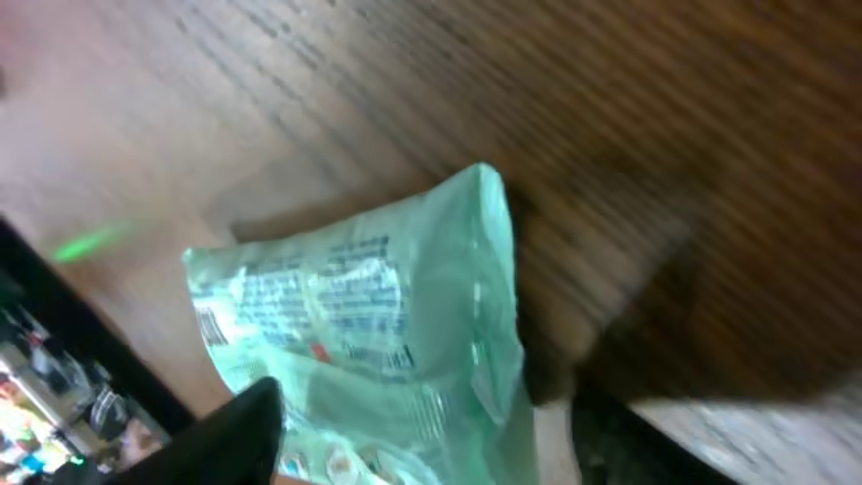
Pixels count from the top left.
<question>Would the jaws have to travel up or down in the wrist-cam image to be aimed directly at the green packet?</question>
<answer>up</answer>
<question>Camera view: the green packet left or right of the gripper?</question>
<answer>left</answer>
